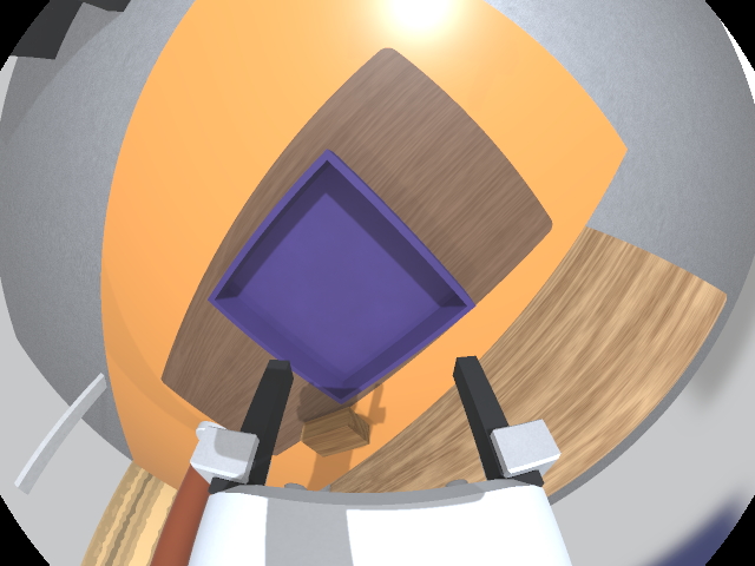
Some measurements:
The arm's lateral step to align the jaws with the tray at (339, 283) is three centimetres left.
To reach the block at (335, 433), the hand has to go left.
Relative to where the gripper currently aims, the spot at (432, 399) lies eight centimetres right and twenty-one centimetres down.
In the gripper's forward direction, the gap from the tips to the tray at (339, 283) measures seventeen centimetres.
The end effector points straight at the spot at (236, 401) after shifting twenty-one centimetres left and twenty-four centimetres down.
Relative to where the gripper currently aims, the spot at (309, 86) lies six centimetres left and sixteen centimetres up.
Along the gripper's pointing direction, the block at (335, 433) lies ahead of the fingertips by thirteen centimetres.
